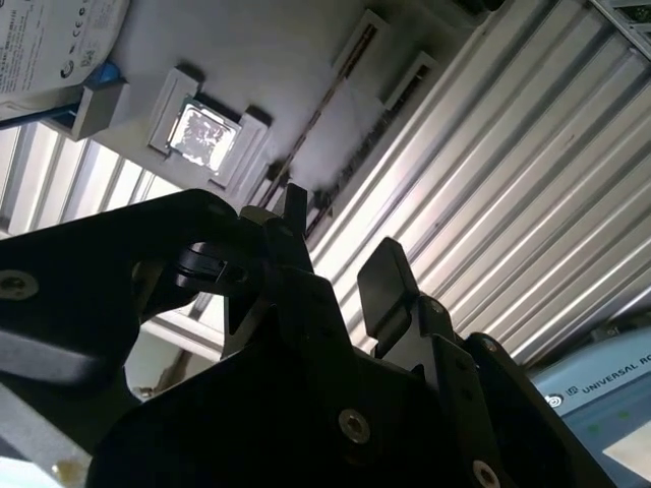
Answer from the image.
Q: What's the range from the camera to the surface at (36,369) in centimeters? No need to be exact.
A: 6 centimeters.
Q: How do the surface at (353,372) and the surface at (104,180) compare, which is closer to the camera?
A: The surface at (353,372).
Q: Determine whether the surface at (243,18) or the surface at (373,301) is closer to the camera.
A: The surface at (373,301).
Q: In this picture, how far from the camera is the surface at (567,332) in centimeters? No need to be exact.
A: 35 centimeters.
